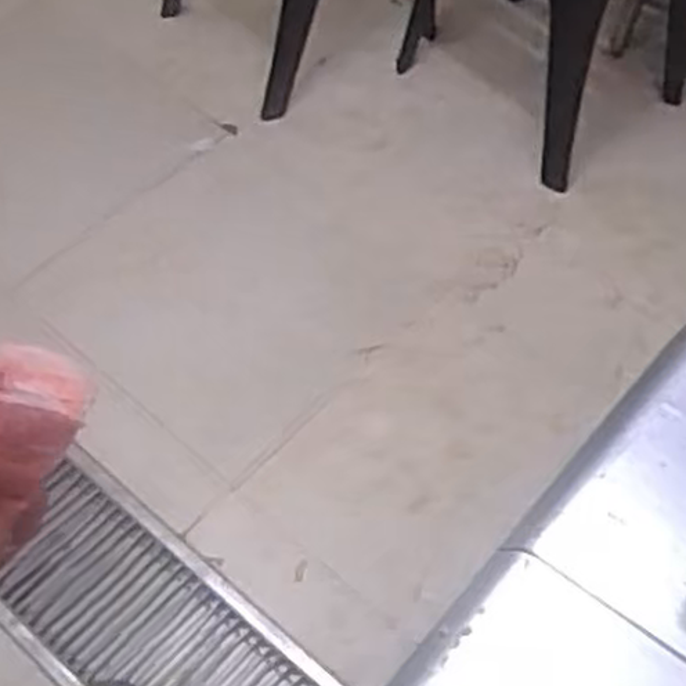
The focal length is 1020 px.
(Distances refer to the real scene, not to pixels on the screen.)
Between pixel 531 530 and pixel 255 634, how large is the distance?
1335mm

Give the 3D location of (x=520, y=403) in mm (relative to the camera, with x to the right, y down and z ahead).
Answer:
(347, 119, 2016)

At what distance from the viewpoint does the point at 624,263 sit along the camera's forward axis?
2332 mm

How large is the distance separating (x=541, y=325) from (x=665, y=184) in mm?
510

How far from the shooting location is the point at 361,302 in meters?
2.196

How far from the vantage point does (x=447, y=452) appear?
6.308 feet

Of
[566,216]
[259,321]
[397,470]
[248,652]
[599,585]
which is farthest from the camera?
[566,216]

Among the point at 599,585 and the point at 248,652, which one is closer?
the point at 599,585

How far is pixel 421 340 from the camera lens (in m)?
2.134

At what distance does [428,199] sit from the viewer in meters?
2.393

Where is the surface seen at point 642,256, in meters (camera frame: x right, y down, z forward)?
(0.668, -0.190, 2.348)

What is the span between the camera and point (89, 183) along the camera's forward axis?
2.467 meters

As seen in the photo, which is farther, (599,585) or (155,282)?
(155,282)

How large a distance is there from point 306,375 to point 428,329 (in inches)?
11.45

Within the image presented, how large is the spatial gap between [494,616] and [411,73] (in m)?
2.282

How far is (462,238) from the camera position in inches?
92.13

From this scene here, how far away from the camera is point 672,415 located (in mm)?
518

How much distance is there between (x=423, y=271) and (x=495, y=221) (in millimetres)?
222

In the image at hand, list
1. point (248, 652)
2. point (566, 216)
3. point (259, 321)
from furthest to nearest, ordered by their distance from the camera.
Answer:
point (566, 216)
point (259, 321)
point (248, 652)

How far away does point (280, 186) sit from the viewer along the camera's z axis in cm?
238.6

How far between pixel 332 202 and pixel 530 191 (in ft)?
1.507

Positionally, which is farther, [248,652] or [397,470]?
[397,470]

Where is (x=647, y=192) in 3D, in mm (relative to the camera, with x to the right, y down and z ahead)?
(695, -340, 2413)
